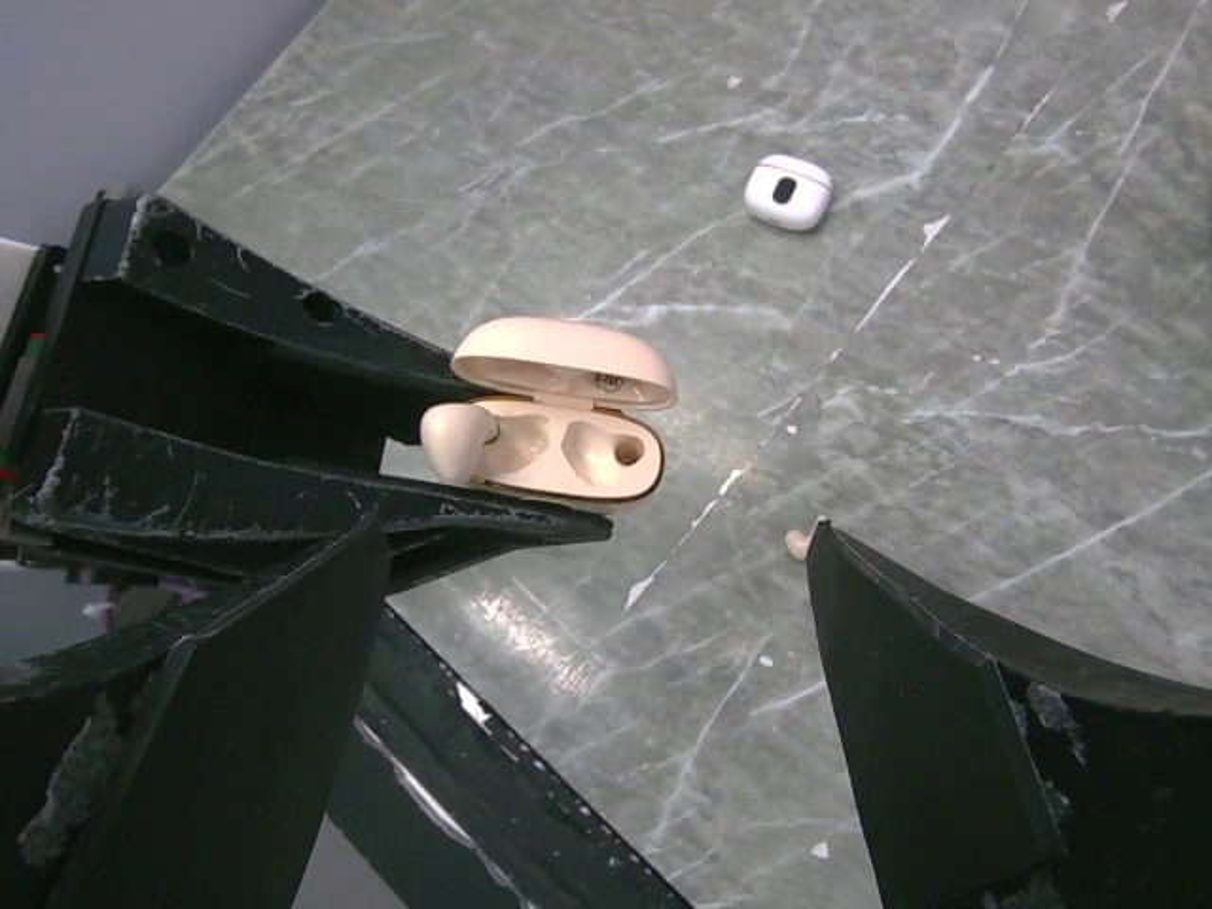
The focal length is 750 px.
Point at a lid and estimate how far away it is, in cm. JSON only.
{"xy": [523, 355], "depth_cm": 16.7}
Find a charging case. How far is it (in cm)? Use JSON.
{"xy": [570, 377], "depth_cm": 17.8}
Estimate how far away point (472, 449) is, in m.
0.172
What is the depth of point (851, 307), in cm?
47.9
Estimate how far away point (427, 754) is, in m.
0.463
